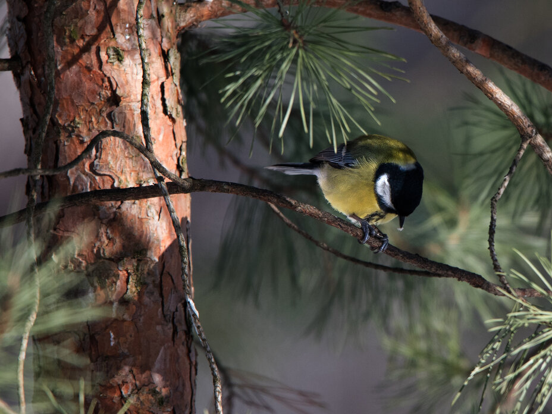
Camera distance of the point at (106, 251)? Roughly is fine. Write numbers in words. thirty-six centimetres
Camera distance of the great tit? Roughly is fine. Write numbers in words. fifty-four centimetres
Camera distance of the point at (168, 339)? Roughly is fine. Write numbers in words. thirty-six centimetres
